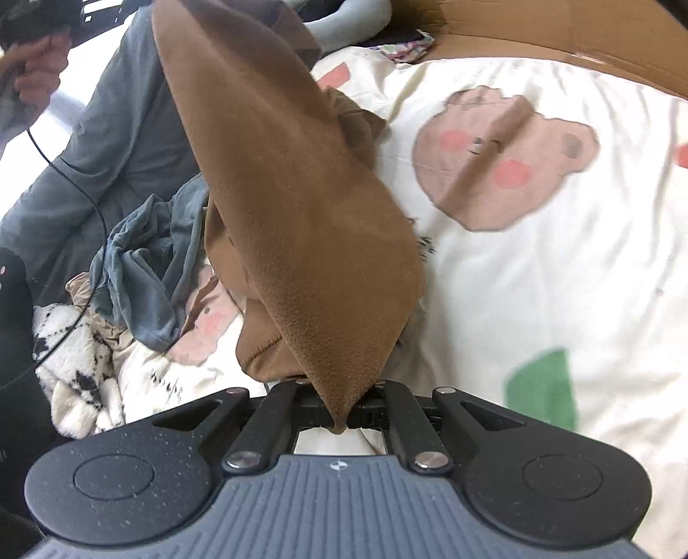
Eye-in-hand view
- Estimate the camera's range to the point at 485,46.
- 41.1 centimeters
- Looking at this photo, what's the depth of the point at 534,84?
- 27.6 centimeters
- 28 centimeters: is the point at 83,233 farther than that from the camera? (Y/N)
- Y
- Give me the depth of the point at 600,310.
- 16.8 centimeters
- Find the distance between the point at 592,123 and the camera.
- 21.9 centimeters
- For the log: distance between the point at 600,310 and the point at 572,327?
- 2.6 centimeters
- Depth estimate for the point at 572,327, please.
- 17.8 centimeters
